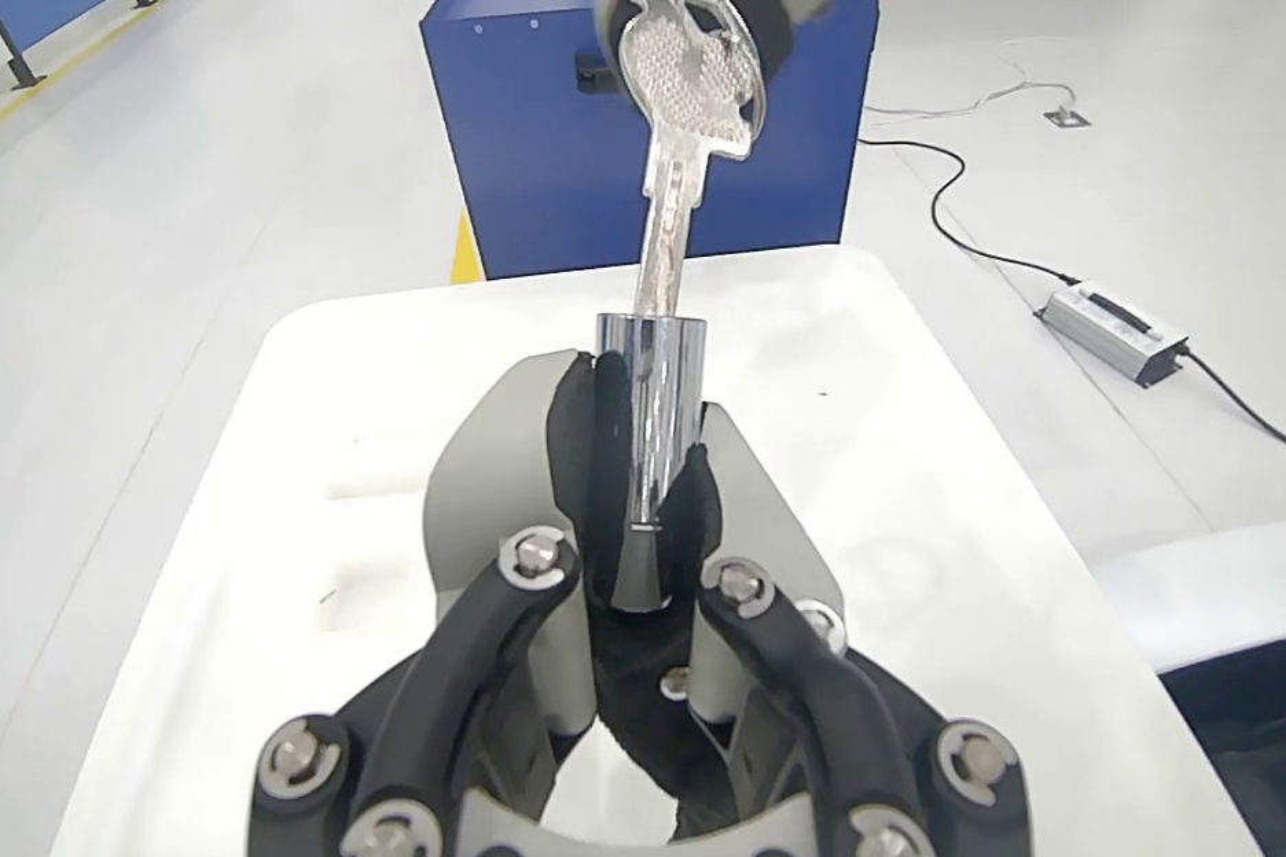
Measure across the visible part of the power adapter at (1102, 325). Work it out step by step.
Actual size ≈ 28.3 cm
Edges: (1050, 297), (1174, 364)
Apparent size = √((1174 − 1050)² + (364 − 297)²) = 141 px
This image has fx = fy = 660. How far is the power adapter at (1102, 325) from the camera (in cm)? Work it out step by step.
Depth = focal length × actual size / apparent size = 660 × 28.3 / 141 = 132.5 cm
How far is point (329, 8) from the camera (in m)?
3.681
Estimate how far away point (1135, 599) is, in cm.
67.1
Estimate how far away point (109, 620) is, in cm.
107.8
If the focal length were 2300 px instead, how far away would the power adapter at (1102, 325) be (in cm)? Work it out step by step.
Depth = focal length × actual size / apparent size = 2300 × 28.3 / 141 = 461.6 cm
